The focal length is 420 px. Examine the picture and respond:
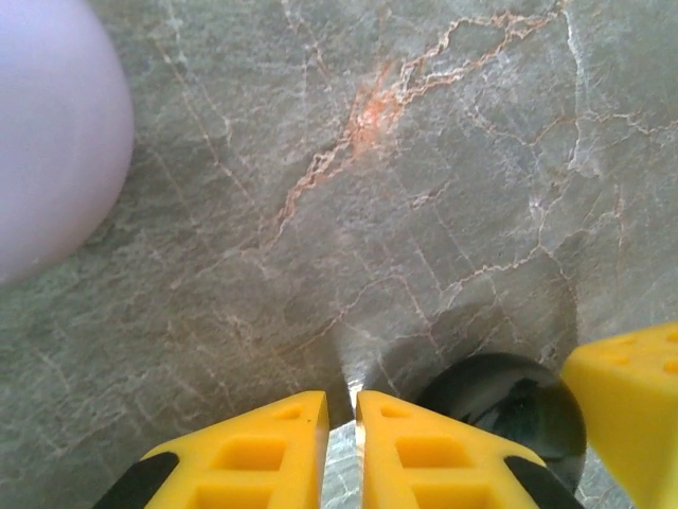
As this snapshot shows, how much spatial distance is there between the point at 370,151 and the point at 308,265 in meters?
0.03

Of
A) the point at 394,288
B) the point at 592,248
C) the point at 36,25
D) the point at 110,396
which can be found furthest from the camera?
the point at 592,248

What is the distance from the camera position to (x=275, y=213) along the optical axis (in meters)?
0.08

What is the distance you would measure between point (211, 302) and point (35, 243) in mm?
33

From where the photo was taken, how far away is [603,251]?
0.12 meters

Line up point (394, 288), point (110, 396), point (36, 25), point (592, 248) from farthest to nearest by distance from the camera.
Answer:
point (592, 248) > point (394, 288) > point (110, 396) > point (36, 25)

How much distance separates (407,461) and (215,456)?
3.1cm

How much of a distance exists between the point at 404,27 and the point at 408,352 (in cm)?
7.3

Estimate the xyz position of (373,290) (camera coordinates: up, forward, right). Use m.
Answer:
(-0.008, 0.094, 0.009)

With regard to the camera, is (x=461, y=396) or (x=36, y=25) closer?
(x=36, y=25)

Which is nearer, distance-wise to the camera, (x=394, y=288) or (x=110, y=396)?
(x=110, y=396)

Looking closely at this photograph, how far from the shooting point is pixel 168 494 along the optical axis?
0.06 meters

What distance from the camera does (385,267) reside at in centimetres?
9.5

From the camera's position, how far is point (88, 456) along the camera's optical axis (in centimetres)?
7.6

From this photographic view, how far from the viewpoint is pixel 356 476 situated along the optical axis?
10.0 centimetres

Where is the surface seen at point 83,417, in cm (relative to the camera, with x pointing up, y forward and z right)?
(-2.9, 7.5, -4.5)

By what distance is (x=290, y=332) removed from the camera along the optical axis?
88mm

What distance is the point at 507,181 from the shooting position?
0.10 metres

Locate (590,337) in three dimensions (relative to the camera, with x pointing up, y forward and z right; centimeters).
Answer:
(-2.5, 12.7, 7.9)

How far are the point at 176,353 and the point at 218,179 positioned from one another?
0.03 m

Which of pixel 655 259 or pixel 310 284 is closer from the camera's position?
pixel 310 284

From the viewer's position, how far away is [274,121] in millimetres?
80

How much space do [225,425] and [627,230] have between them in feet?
0.42
